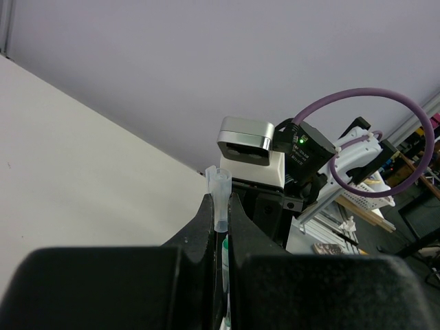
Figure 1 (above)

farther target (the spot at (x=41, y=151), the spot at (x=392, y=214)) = the spot at (x=392, y=214)
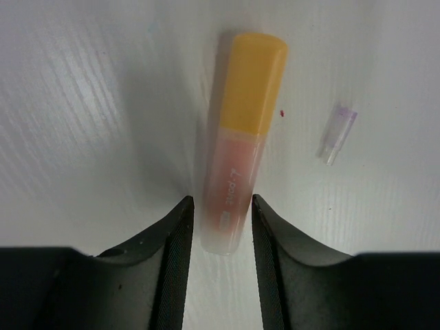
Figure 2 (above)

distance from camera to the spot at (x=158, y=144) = 13.3 cm
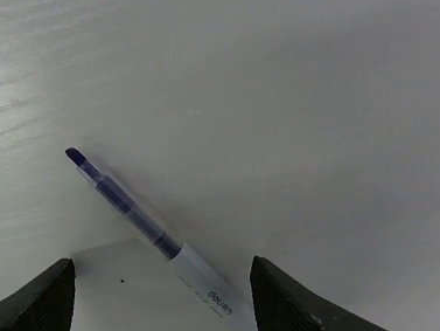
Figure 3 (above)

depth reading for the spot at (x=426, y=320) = 17.8 cm
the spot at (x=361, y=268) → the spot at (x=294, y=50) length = 8.0 cm
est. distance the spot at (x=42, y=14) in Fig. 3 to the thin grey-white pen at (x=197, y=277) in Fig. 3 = 9.3 cm
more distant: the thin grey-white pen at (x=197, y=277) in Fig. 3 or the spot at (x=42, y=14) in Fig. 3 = the thin grey-white pen at (x=197, y=277) in Fig. 3
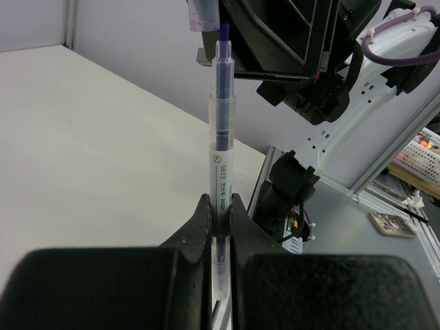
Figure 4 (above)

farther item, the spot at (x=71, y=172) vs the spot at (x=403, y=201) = the spot at (x=403, y=201)
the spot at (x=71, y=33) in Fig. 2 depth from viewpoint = 10.5 cm
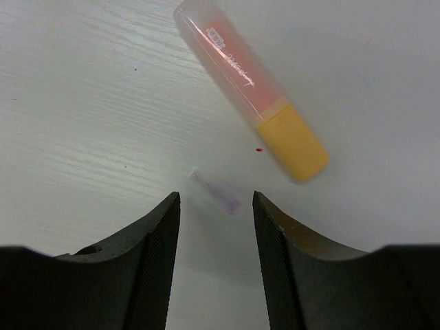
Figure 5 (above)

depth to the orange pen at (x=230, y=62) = 14.1 cm
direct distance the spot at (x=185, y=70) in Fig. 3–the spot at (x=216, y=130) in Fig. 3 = 2.0 cm
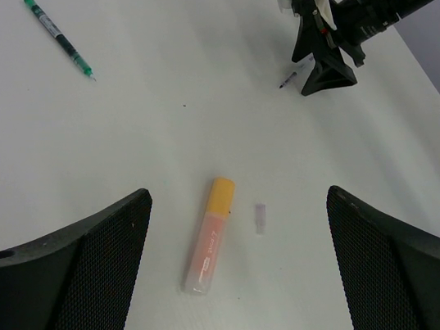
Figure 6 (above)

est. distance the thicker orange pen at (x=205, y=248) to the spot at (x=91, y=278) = 21.9 cm
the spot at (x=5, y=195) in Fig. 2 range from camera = 12.5 cm
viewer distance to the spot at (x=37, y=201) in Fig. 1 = 46.8 cm
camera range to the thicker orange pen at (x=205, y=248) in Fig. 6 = 30.9 cm
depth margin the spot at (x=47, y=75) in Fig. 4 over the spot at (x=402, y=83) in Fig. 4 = 23.9 cm
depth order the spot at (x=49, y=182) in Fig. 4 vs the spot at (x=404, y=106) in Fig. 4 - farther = the spot at (x=404, y=106) in Fig. 4
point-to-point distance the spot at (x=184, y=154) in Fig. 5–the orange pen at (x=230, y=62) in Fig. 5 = 5.8 cm
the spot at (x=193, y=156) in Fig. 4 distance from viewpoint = 65.0 cm
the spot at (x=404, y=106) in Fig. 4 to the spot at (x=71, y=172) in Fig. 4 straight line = 78.1 cm
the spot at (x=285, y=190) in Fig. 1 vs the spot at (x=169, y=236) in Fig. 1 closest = the spot at (x=285, y=190) in Fig. 1
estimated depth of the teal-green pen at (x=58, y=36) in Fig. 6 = 35.5 cm
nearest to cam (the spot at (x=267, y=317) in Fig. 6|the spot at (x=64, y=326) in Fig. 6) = the spot at (x=64, y=326) in Fig. 6
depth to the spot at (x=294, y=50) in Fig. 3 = 13.1 cm
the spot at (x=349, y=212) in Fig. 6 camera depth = 11.6 cm
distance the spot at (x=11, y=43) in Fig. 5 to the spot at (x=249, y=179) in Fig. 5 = 15.8 cm
